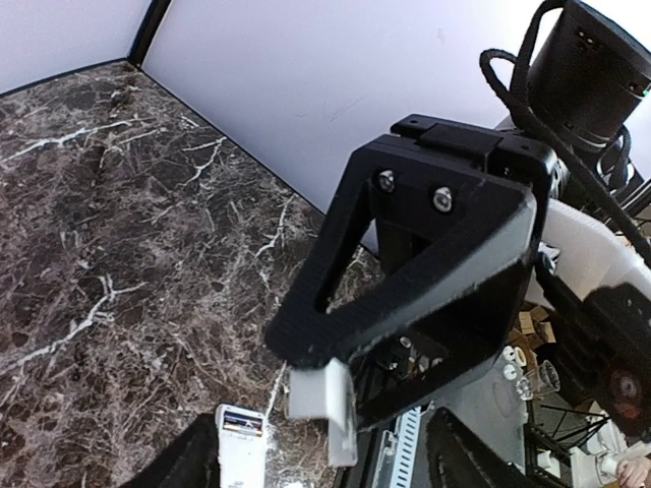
From where this photo was taken, how far away is the spot at pixel <172, 250>?
A) 41.6 cm
B) 65.3 cm
Answer:
A
Please estimate how far the spot at pixel <172, 250> lies from the spot at pixel <141, 99>.
A) 295.3 cm
B) 143.2 cm
C) 33.7 cm
D) 69.5 cm
Answer:
C
Which has the lower depth value, the spot at pixel <141, 99> or the spot at pixel <74, 353>?
A) the spot at pixel <74, 353>
B) the spot at pixel <141, 99>
Answer:
A
Give the depth of the spot at pixel <575, 51> relative to the camera.
A) 10.5 cm
B) 7.2 cm
C) 4.9 cm
D) 15.5 cm
Answer:
A
